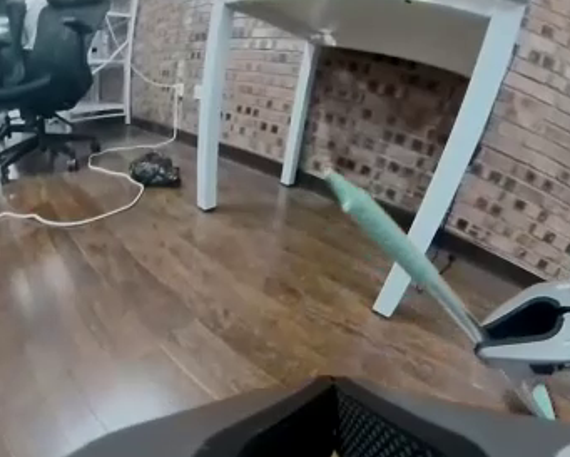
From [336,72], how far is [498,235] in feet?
3.269

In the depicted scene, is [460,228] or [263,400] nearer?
[263,400]

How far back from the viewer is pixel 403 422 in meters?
0.054

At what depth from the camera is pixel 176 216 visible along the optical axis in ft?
2.891

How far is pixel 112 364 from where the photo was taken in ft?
1.283

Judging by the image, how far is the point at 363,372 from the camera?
1.434 ft

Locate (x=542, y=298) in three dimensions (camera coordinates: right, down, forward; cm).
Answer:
(24.6, 6.3, 16.0)

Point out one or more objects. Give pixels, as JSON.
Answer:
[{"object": "tilted broom", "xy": [398, 253]}]

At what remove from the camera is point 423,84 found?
2.741 feet

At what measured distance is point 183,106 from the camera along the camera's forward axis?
1.727 meters

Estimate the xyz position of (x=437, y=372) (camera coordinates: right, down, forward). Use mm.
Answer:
(331, 320, 439)

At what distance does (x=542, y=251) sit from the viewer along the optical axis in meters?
0.698

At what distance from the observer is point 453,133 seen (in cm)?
37.9

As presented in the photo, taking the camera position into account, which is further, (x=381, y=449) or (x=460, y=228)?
(x=460, y=228)

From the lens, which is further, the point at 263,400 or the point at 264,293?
the point at 264,293

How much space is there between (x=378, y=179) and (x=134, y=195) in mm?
1037

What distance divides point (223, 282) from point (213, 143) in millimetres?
481

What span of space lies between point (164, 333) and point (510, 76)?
4.307ft
